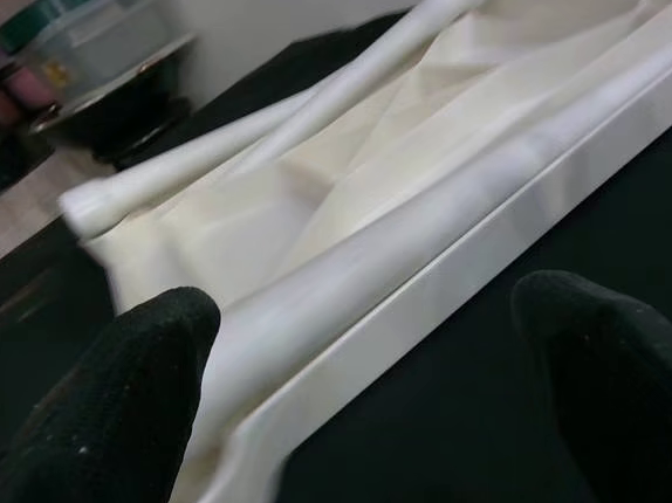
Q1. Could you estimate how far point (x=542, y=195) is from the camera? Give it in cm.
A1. 22.8 cm.

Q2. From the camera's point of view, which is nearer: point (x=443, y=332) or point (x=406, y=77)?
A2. Point (x=443, y=332).

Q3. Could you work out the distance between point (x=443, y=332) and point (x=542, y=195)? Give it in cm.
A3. 8.2 cm.

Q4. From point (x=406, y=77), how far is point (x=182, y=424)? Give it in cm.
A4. 35.9 cm.

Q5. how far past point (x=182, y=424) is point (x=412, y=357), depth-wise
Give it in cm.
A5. 14.1 cm.

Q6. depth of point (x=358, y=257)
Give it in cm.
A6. 19.8 cm.

